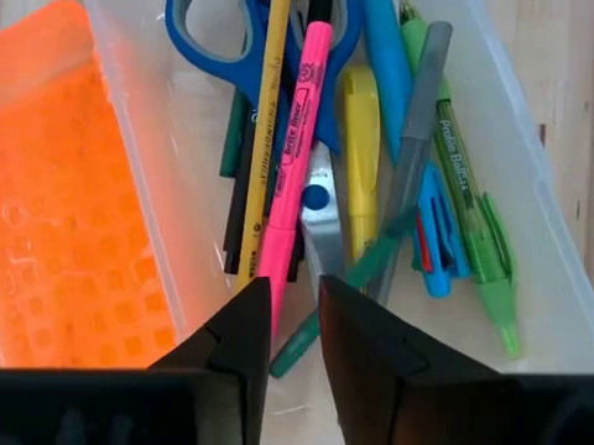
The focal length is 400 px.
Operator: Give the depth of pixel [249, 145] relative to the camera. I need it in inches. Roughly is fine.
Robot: 6 in or so.
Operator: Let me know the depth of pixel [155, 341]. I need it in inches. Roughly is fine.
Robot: It's 7 in away.
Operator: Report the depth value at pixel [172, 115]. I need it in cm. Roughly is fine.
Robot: Estimated at 18 cm.
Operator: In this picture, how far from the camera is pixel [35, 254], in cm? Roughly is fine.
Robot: Roughly 20 cm.
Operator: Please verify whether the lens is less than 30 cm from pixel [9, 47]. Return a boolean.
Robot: True
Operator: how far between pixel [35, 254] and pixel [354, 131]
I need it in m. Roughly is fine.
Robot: Close to 0.17 m.
